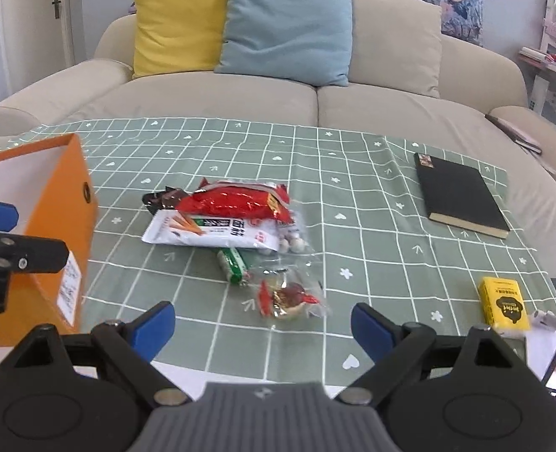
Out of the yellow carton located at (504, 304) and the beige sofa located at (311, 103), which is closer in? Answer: The yellow carton is nearer.
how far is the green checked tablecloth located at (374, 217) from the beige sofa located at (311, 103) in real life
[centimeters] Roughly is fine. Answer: About 49 centimeters apart.
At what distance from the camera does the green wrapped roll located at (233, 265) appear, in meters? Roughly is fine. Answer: That's 0.29 meters.
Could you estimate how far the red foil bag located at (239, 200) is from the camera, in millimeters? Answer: 323 millimeters or so.
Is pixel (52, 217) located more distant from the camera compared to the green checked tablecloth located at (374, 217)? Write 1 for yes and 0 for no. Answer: 0
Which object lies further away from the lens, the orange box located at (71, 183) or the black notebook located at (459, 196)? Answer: That's the black notebook.
